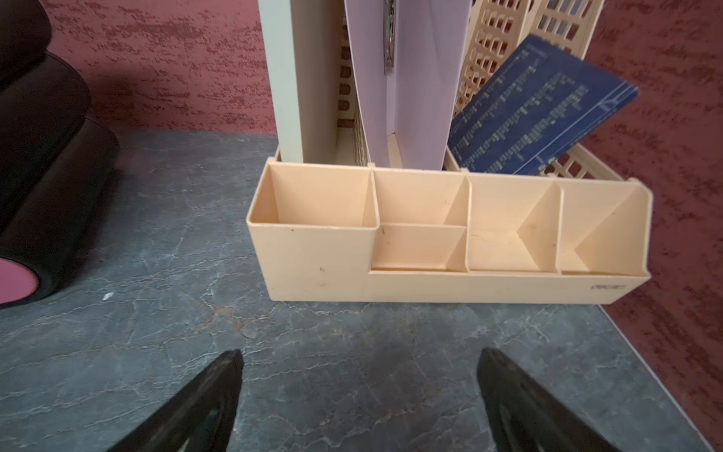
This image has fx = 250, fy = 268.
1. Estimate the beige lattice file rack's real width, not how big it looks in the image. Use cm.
10.7 centimeters
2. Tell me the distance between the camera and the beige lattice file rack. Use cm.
21.1 centimeters
